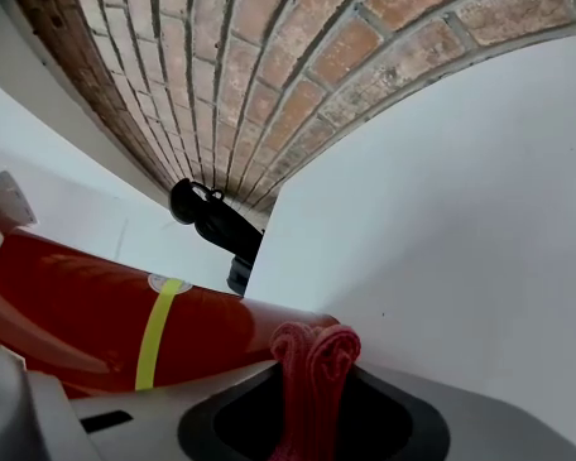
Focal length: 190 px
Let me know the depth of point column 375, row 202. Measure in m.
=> 0.190 meters
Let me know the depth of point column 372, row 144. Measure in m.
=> 0.242 meters
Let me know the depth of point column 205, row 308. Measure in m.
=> 0.117 meters
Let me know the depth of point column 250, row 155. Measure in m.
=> 0.566 meters
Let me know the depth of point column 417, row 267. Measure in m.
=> 0.118 meters
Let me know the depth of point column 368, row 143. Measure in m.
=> 0.254 meters
